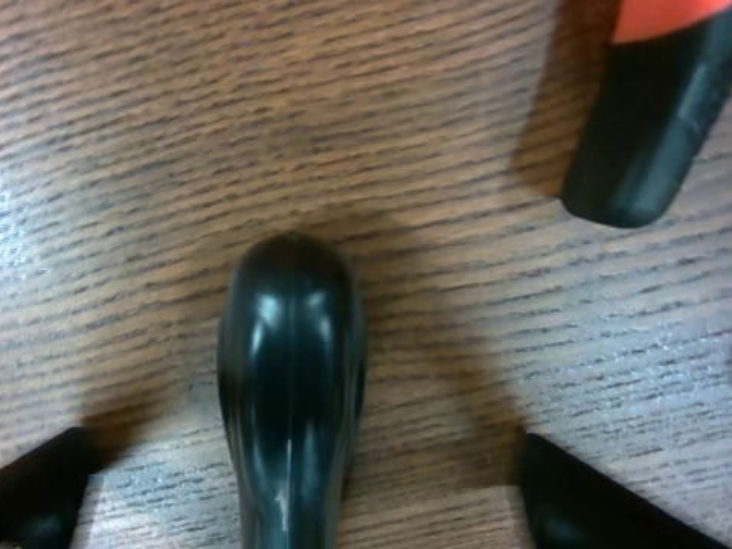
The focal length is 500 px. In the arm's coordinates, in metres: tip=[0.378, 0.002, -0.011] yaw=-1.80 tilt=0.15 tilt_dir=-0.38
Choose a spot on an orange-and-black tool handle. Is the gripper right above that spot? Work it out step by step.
Orange-and-black tool handle: at (683, 38)
Going straight down, the gripper lands at: (300, 454)
Offset right in the picture ≈ 0.048 m
Offset up in the picture ≈ 0.072 m
Picture right, in the arm's axes = (cos(yaw), sin(yaw)) = (cos(-1.80), sin(-1.80)) = (-0.227, -0.974)
Picture up, in the arm's axes = (-sin(yaw), cos(yaw)) = (0.974, -0.227)
Move = offset right × picture right + offset up × picture up = 0.048 × (-0.227, -0.974) + 0.072 × (0.974, -0.227) = (0.059, -0.063) m
New position = tip + move = (0.378, 0.002) + (0.059, -0.063) = (0.437, -0.061) m
Distance to move = √(0.059² + (-0.063)²) = 0.086 m
Lined up (within 0.02 m)? 0.086 ≥ 0.02, so no
